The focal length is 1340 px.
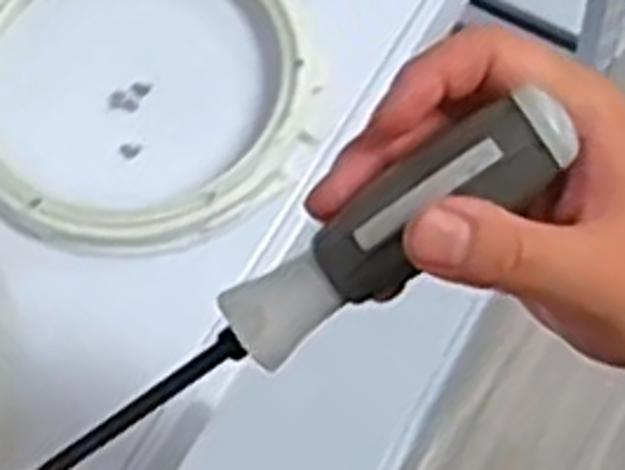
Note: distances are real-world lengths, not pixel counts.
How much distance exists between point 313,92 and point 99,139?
119mm

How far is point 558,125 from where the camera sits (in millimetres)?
379

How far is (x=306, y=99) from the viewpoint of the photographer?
729mm

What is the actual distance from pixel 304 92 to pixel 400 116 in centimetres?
33.8

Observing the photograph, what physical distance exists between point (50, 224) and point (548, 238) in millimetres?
386

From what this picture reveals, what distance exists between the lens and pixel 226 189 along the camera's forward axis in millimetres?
696

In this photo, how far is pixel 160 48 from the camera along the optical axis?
29.63 inches

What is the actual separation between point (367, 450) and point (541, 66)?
1255 millimetres

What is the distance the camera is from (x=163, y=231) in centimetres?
69.7

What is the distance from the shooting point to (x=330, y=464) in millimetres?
1604

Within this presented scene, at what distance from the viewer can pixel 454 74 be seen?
0.391m

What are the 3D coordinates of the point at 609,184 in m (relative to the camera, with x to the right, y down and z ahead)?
(0.087, -0.015, 0.389)

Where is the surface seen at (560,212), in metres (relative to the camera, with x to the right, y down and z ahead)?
(0.074, -0.007, 0.394)

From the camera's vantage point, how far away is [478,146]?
1.237ft

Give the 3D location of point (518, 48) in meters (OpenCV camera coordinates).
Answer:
(0.061, -0.056, 0.394)

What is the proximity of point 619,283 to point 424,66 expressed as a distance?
0.280 feet

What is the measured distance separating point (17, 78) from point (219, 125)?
0.370 feet

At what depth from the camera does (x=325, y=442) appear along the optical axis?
1.601 metres
